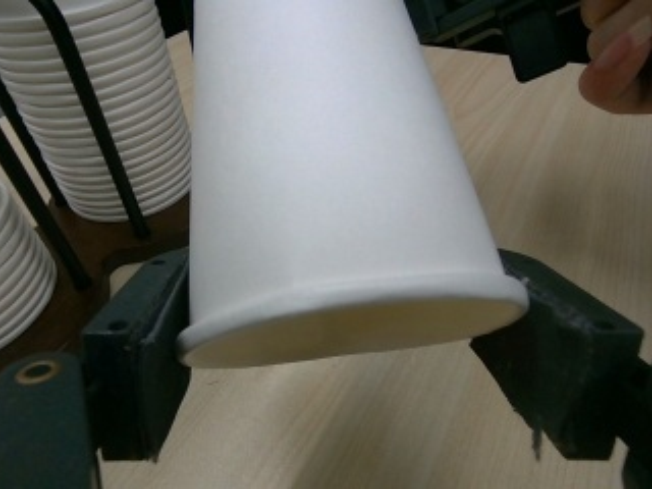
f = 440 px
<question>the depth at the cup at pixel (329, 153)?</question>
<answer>63 millimetres</answer>
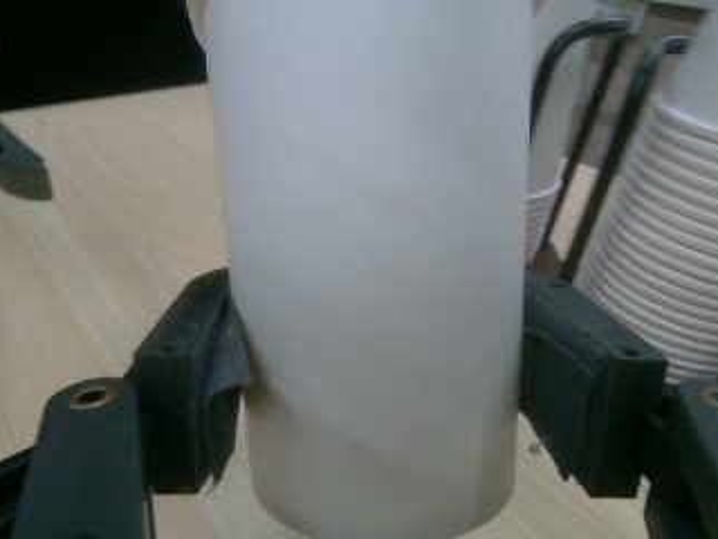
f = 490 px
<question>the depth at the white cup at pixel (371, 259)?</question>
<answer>67 millimetres</answer>
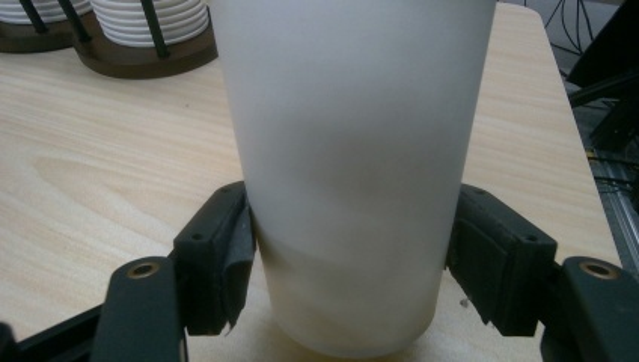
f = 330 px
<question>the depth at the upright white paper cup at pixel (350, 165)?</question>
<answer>60 millimetres</answer>
